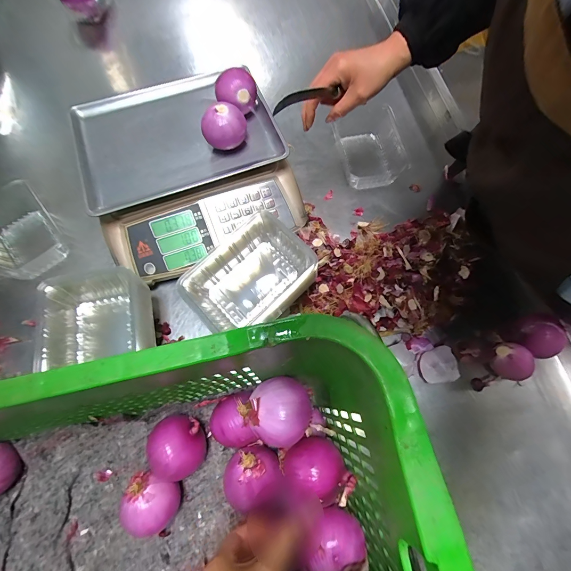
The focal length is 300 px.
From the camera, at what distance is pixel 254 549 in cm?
28.4

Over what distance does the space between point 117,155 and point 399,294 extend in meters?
0.532

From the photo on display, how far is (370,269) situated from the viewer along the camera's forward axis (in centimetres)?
51.8

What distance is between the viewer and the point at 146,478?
1.254 ft

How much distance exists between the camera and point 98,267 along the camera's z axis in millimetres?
556

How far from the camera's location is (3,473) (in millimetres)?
388

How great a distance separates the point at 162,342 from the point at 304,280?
27.3 cm

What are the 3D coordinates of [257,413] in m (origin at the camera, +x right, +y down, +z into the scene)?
(-0.032, 0.145, 0.342)

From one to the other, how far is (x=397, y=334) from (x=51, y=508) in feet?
1.839

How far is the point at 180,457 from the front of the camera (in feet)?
1.239

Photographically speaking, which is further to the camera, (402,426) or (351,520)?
(351,520)

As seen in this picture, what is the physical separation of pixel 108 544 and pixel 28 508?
12.3 centimetres

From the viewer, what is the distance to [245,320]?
45.8 centimetres

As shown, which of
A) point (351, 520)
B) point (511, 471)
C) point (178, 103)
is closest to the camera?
point (351, 520)

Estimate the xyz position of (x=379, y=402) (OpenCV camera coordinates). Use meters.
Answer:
(0.067, 0.084, 0.215)

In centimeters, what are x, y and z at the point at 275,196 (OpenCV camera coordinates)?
(-1.8, -15.7, 53.1)

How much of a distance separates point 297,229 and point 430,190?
29.0 cm

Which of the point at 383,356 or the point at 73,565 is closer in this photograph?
the point at 383,356

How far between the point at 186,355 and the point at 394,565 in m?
0.238

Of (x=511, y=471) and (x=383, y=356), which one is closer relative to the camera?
(x=383, y=356)

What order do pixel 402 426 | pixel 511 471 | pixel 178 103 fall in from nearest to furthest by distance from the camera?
1. pixel 402 426
2. pixel 511 471
3. pixel 178 103

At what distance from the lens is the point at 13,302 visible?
0.515 metres

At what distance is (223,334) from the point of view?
0.713 ft
